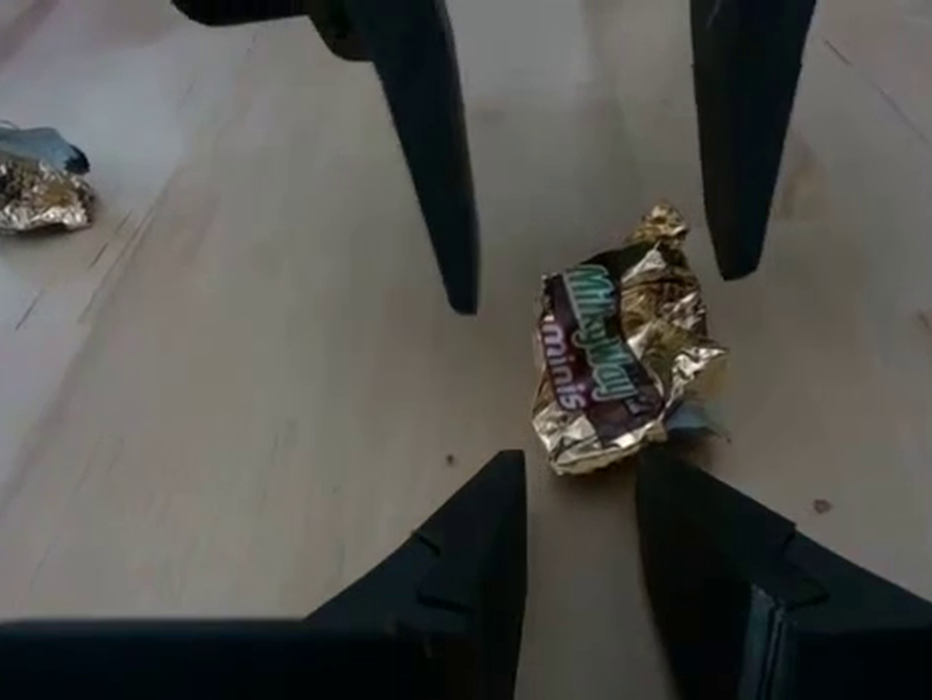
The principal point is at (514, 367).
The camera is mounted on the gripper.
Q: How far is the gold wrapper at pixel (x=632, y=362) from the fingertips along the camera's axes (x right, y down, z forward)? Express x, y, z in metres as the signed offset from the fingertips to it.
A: (0.010, -0.020, 0.001)
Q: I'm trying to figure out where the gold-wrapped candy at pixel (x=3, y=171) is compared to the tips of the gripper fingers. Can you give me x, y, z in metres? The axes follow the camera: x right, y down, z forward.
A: (-0.155, -0.075, 0.073)
